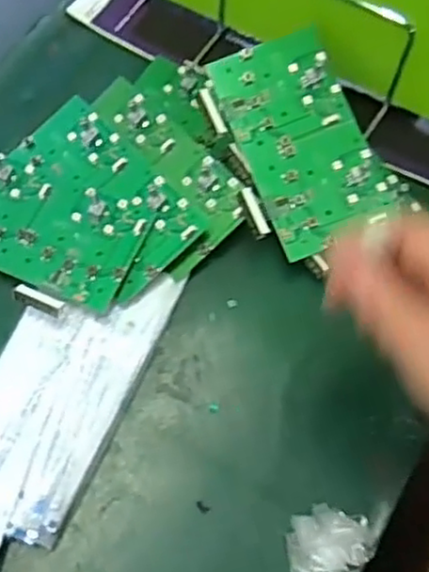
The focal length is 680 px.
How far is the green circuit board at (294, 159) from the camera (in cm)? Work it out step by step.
Edge pixels: (222, 58), (320, 256)
Real span ≈ 14.9 cm
Span in pixels = √((320 − 222)² + (256 − 58)²) = 221 px
Distance = focal length × real span ÷ span in pixels = 680 × 14.9 ÷ 221 = 45.8 cm
